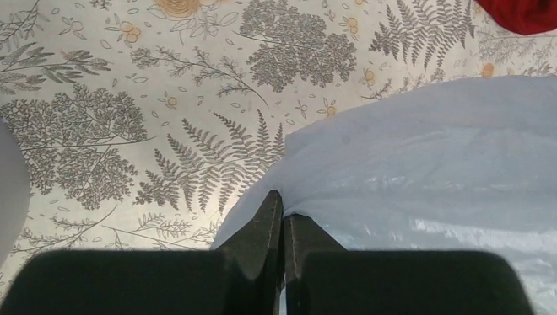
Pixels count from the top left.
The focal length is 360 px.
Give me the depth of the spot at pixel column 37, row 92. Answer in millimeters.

~292 mm

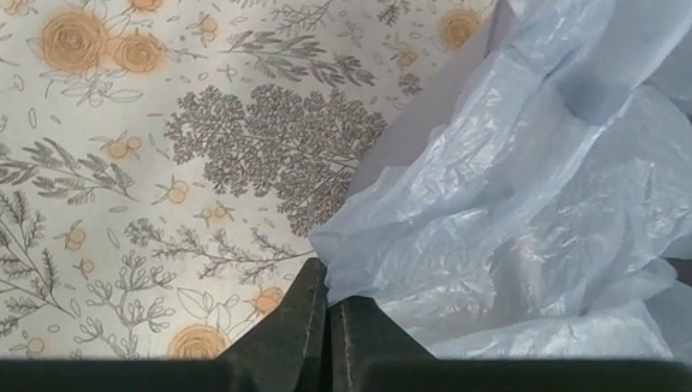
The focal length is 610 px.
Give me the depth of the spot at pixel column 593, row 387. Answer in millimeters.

~34 mm

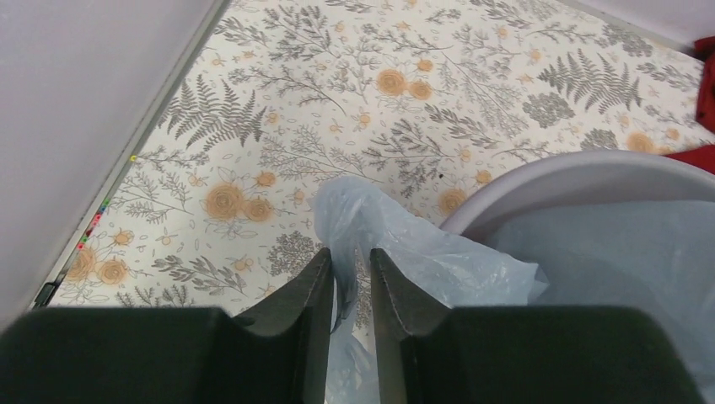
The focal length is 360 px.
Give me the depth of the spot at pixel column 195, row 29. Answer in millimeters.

~479 mm

